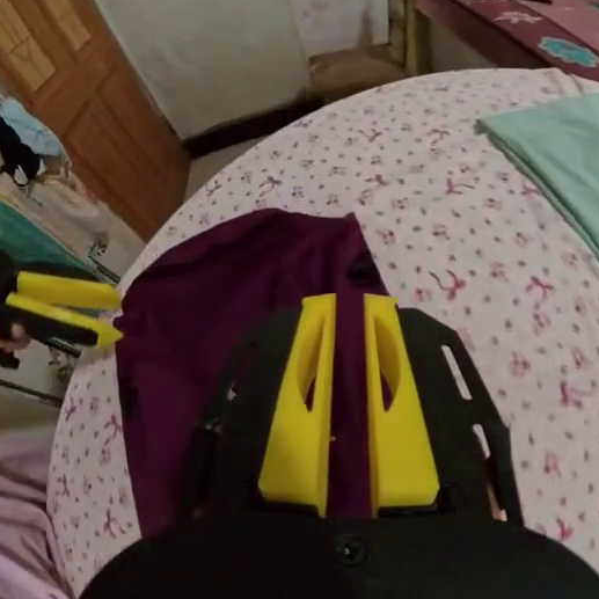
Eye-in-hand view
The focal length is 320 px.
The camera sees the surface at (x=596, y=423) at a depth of 16.4 centimetres.
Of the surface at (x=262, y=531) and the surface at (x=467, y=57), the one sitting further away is the surface at (x=467, y=57).
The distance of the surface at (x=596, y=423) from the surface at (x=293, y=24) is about 163.9 centimetres.
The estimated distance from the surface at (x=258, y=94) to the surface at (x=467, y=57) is 99.9 centimetres.
